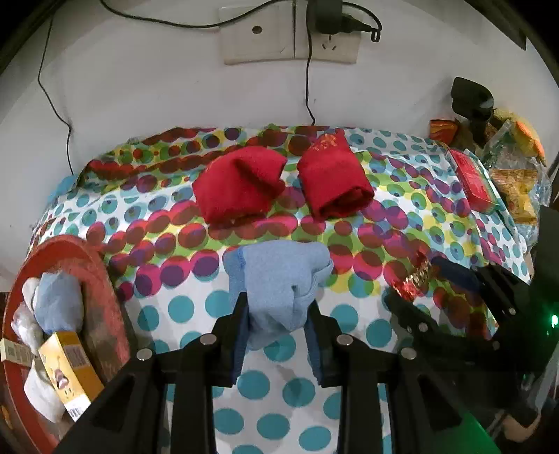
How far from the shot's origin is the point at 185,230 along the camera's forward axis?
0.20m

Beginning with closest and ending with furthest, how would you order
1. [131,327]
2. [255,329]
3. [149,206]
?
[255,329] < [131,327] < [149,206]

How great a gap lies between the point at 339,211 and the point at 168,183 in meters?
0.20

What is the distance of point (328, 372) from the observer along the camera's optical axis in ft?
0.20

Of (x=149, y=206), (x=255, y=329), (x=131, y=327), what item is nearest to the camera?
(x=255, y=329)

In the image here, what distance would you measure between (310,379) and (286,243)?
0.10 meters

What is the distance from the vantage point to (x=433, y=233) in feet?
0.64

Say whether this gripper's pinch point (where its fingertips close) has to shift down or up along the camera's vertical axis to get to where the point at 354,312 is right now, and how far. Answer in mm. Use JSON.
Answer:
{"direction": "down", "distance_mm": 23}

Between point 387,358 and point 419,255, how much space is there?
0.514 feet

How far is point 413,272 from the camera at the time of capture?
0.513ft

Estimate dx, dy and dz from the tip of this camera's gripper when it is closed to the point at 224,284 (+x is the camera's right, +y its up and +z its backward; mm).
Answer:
(-43, -2, -45)

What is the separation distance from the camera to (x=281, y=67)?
0.20 metres

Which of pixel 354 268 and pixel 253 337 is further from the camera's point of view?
pixel 354 268

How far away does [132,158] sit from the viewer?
255 millimetres

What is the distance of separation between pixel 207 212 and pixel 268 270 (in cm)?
10.4

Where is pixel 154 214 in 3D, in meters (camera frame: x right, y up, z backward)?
(-0.137, 0.030, -0.215)

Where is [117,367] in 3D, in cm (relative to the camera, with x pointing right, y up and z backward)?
(-14.4, -11.5, -12.9)

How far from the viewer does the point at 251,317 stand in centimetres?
9.9

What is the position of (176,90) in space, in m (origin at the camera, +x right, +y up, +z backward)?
(-0.126, 0.191, -0.201)

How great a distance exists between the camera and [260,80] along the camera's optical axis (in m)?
0.21

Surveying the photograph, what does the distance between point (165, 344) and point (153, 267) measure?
2.95 inches

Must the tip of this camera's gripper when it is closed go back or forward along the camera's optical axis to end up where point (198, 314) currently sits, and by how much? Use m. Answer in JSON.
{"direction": "forward", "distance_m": 0.031}

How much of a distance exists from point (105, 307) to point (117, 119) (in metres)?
0.25

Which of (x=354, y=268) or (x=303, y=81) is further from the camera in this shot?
(x=303, y=81)

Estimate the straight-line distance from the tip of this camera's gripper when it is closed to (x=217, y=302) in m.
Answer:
0.06

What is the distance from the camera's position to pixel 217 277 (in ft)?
0.59

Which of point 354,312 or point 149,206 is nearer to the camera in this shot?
point 354,312
